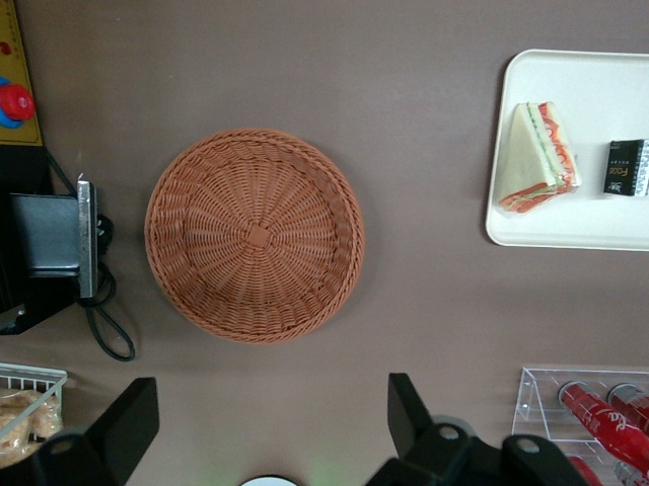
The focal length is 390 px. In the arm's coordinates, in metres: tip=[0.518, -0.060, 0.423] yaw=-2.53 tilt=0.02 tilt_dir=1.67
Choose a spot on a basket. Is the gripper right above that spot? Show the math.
Basket: pixel (256, 233)
Where the gripper would land: (320, 231)
Offset right in the picture: about -0.092 m
Offset up in the picture: about -0.001 m
Picture right, in the arm's axes = (cos(yaw), sin(yaw)) = (cos(-2.53), sin(-2.53)) = (-0.819, -0.574)
Picture up, in the arm's axes = (-sin(yaw), cos(yaw)) = (0.574, -0.819)
Move = offset right * picture right + offset up * picture up = -0.092 * (-0.819, -0.574) + (-0.001) * (0.574, -0.819) = (0.075, 0.054) m
New position = tip + move = (0.518, -0.060) + (0.075, 0.054) = (0.593, -0.006) m
Length of the move = sqrt(0.075^2 + 0.054^2) = 0.092 m
Lined up (within 0.02 m)? 0.092 >= 0.02, so no
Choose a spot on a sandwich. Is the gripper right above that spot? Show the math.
Sandwich: pixel (539, 171)
Where the gripper would land: (320, 231)
Offset right in the picture: about 0.269 m
Offset up in the picture: about 0.082 m
Picture right, in the arm's axes = (cos(yaw), sin(yaw)) = (cos(-2.53), sin(-2.53)) = (-0.819, -0.574)
Picture up, in the arm's axes = (-sin(yaw), cos(yaw)) = (0.574, -0.819)
Move = offset right * picture right + offset up * picture up = 0.269 * (-0.819, -0.574) + 0.082 * (0.574, -0.819) = (-0.173, -0.222) m
New position = tip + move = (0.518, -0.060) + (-0.173, -0.222) = (0.345, -0.282) m
Length of the move = sqrt((-0.173)^2 + (-0.222)^2) = 0.281 m
Lined up (within 0.02 m)? 0.281 >= 0.02, so no
